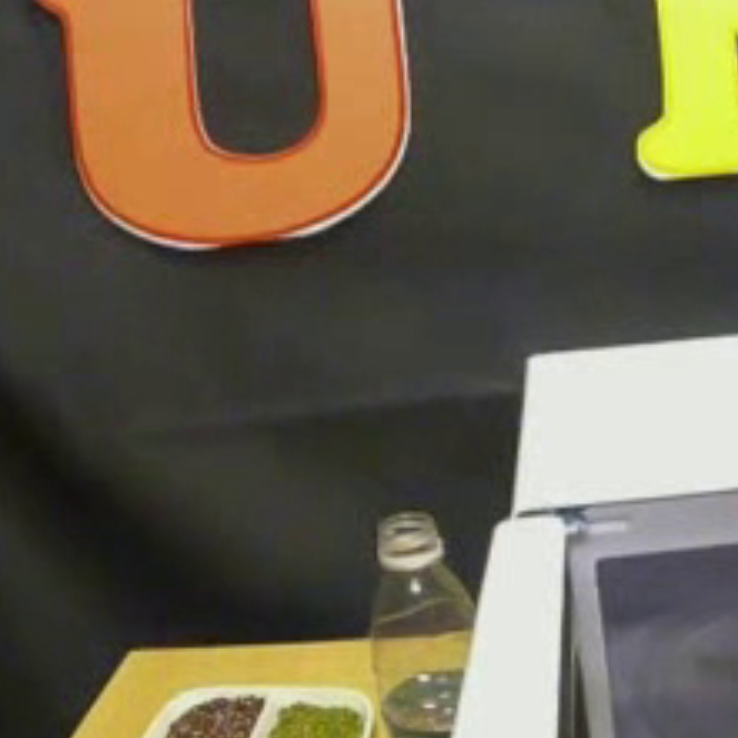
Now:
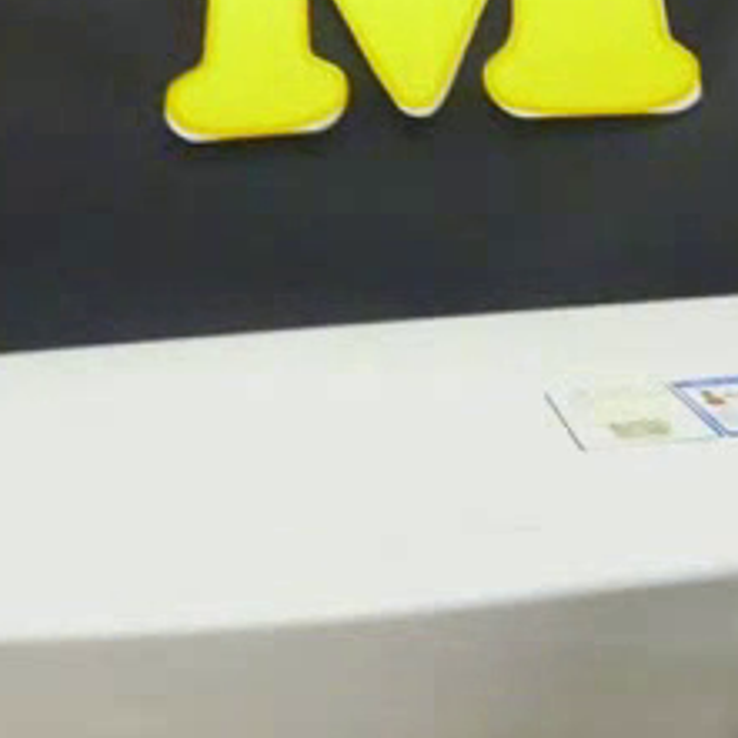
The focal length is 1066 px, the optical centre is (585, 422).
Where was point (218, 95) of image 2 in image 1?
[678, 142]
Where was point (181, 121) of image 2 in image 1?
[651, 163]
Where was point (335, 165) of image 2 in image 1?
out of view
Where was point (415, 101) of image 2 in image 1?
out of view
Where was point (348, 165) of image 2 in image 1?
out of view
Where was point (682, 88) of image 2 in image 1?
out of view
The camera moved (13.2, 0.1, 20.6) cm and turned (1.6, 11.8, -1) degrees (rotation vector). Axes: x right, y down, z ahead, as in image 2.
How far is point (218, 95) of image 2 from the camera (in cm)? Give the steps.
In image 1: (678, 142)
Lens distortion: too large to triangulate
Depth by eye ≈ 58.1 cm
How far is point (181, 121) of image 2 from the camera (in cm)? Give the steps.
In image 1: (651, 163)
Lens distortion: too large to triangulate
Depth by eye ≈ 57.6 cm
